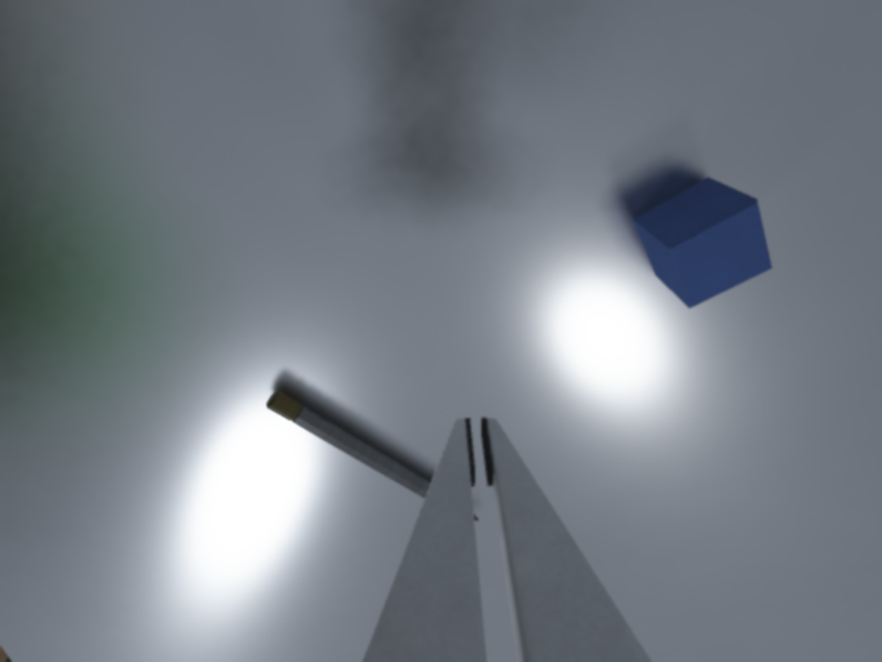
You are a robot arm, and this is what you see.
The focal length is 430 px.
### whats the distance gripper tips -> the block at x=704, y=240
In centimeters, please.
Roughly 8.8 cm.

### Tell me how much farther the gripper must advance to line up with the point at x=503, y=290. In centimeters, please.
Roughly 7.3 cm.

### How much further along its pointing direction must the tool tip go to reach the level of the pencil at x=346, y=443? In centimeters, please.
Around 6.5 cm to go.

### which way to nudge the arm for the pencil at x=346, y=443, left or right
Left, I think.

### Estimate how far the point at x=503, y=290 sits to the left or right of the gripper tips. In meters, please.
0.017 m to the right, approximately.

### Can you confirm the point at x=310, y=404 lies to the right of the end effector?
No.

